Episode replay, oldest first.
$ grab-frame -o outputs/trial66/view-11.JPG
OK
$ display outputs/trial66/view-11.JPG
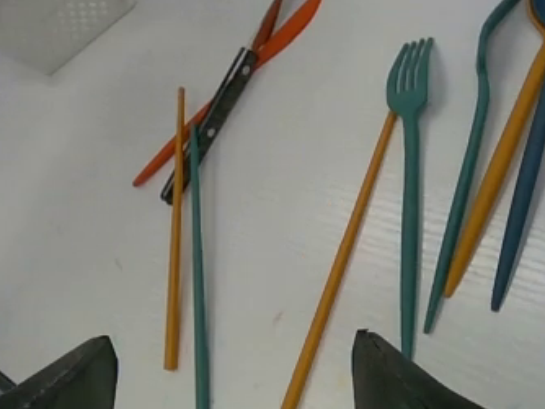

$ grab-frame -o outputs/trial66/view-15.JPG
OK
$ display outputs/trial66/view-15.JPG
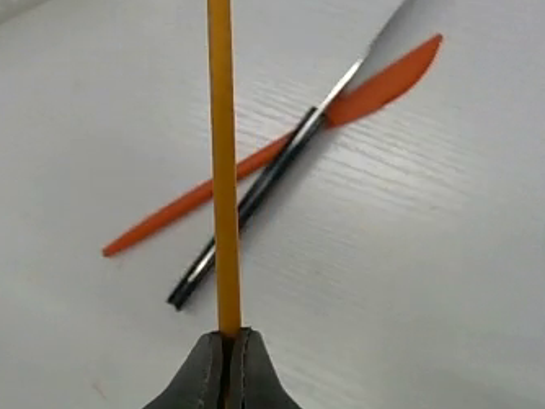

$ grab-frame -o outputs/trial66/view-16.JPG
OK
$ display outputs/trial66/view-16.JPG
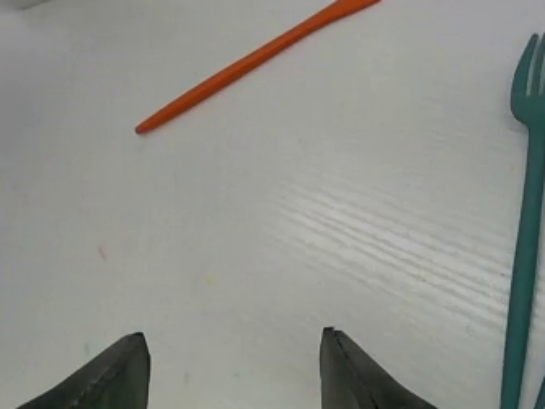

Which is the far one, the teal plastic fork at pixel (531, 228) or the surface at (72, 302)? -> surface at (72, 302)
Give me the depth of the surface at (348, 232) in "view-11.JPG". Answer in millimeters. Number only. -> 354
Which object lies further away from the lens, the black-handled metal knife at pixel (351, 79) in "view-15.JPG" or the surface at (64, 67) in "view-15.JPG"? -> surface at (64, 67) in "view-15.JPG"
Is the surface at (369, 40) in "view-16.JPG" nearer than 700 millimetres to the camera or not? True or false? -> true
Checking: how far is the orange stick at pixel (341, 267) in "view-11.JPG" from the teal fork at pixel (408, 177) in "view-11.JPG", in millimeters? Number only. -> 60
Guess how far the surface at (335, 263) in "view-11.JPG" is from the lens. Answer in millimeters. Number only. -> 354
